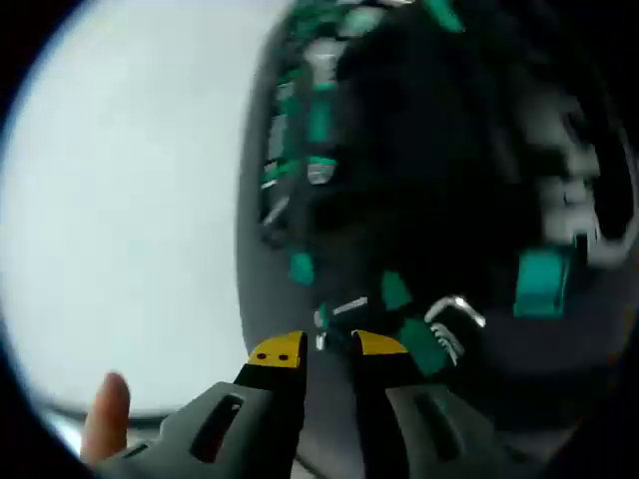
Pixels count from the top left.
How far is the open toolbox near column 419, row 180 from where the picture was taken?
10.0cm
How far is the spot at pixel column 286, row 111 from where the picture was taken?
20.5cm
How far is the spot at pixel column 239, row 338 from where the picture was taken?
51.2cm
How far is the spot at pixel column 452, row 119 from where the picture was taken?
7.9cm
